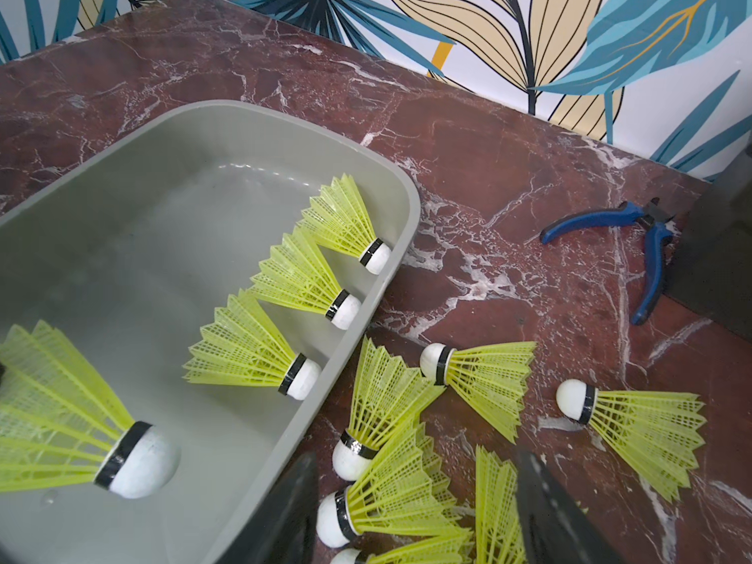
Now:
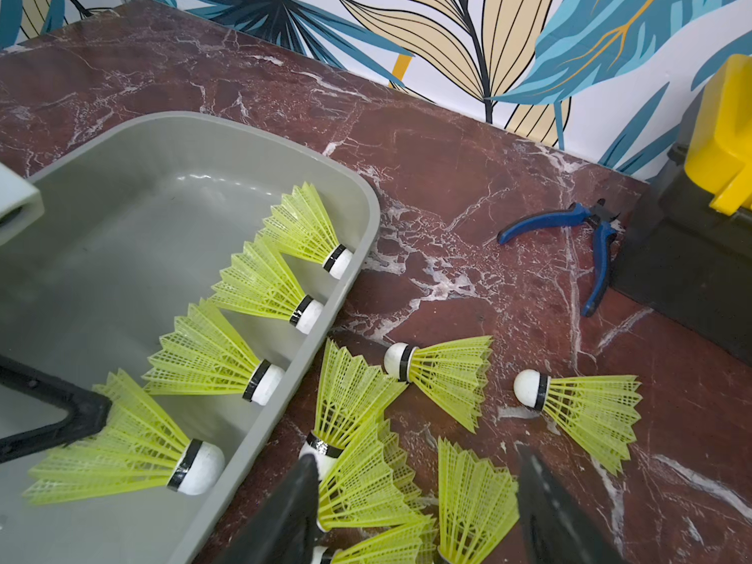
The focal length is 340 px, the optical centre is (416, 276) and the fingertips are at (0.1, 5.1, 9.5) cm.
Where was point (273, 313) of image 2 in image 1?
[309, 307]
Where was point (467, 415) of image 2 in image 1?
[507, 423]
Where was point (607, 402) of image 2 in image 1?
[664, 421]
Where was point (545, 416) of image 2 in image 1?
[590, 430]
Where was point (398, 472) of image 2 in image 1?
[433, 479]
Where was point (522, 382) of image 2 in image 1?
[566, 392]
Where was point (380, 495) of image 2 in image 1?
[418, 504]
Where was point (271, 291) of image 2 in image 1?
[308, 284]
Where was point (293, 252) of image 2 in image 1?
[330, 245]
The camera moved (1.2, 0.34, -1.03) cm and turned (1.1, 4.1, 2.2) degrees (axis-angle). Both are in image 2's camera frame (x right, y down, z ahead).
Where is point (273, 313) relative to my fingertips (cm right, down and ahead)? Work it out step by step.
In image 1: (309, 307)
Lens distortion: small
Without the rotation = (309, 307) rotated by (-1.1, -4.1, -2.2) degrees = (283, 319)
Shift in x = 283 − 273 = 10 px
Pixels from centre = 283 − 416 = -133 px
Depth = (focal length × move right − pixels from centre × move ahead) / shift = (340 × 1.2 − (-133) × (-1.03)) / 10 = (408 − 136.99) / 10 = 271.01 / 10 = 27.1 cm
Right of the camera ≈ -11.4 cm
Down from the camera ≈ 2.7 cm
Offset = (right, down, depth) − fingertips = (-11.4, 2.7, 27.1) − (0.1, 5.1, 9.5) = (-11.5, -2.4, 17.6) cm
Is that point where the fingertips would close? no
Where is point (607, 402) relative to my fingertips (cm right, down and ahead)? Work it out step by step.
In image 1: (664, 421)
Lens distortion: small
Without the rotation = (664, 421) rotated by (-1.1, -4.1, -2.2) degrees = (635, 413)
Shift in x = 635 − 607 = 28 px
Pixels from centre = 635 − 416 = 219 px
Depth = (focal length × move right − pixels from centre × move ahead) / shift = (340 × 1.2 − 219 × (-1.03)) / 28 = (408 − (-225.57)) / 28 = 633.57 / 28 = 22.6 cm
Right of the camera ≈ 12.8 cm
Down from the camera ≈ 7.8 cm
Offset = (right, down, depth) − fingertips = (12.8, 7.8, 22.6) − (0.1, 5.1, 9.5) = (12.7, 2.7, 13.1) cm
Is that point where the fingertips would close? no
